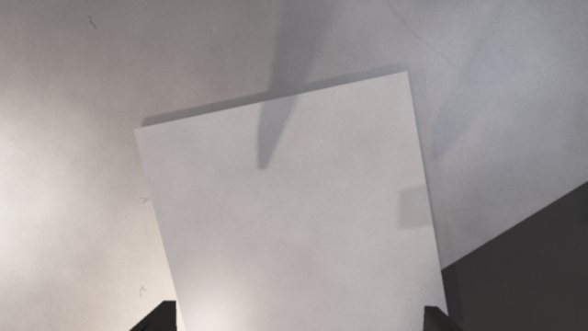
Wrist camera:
* **point column 430, row 108 depth (from camera) (millimeters):** 154
* **distance camera to the tile located at column 298, row 212 (millimeters):** 154
* **point column 516, row 246 depth from viewpoint (millimeters):** 160
